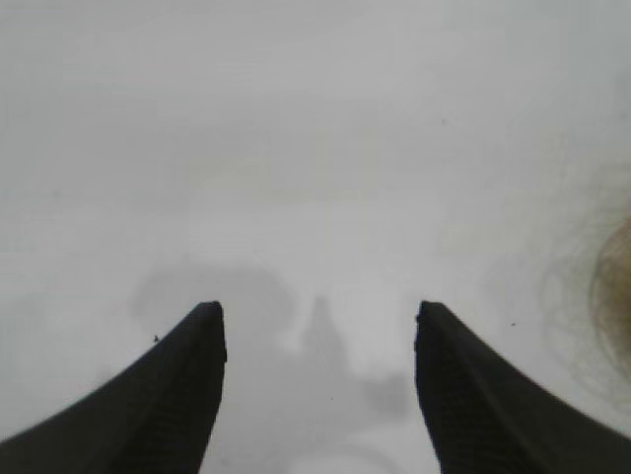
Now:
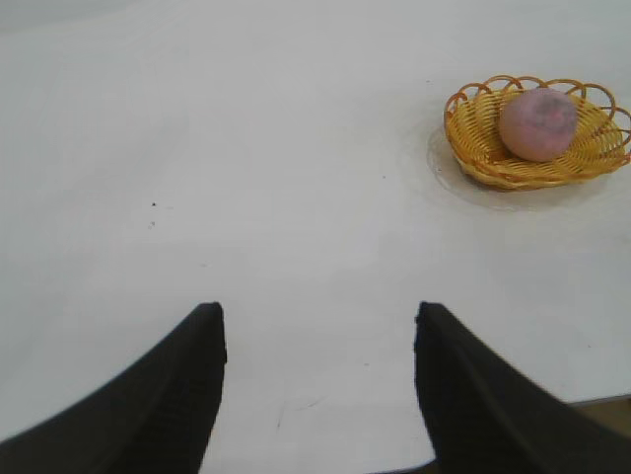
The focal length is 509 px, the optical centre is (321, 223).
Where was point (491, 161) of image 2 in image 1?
out of view
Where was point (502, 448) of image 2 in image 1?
on the gripper
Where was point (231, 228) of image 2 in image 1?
[276, 390]
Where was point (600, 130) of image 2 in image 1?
out of view
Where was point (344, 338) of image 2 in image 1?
out of view
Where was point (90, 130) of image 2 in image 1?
[82, 174]
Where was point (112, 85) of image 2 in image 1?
[116, 83]
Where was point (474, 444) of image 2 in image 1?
on the gripper
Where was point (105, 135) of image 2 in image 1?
[105, 187]
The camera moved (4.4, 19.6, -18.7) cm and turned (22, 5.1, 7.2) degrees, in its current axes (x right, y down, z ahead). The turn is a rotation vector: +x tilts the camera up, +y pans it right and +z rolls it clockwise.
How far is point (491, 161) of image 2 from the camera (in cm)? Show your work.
In image 1: out of view, so can't triangulate
Estimated depth ≈ 46.1 cm
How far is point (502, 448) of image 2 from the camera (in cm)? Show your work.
In image 1: it moves with the camera, so can't triangulate
Estimated depth ≈ 7.2 cm
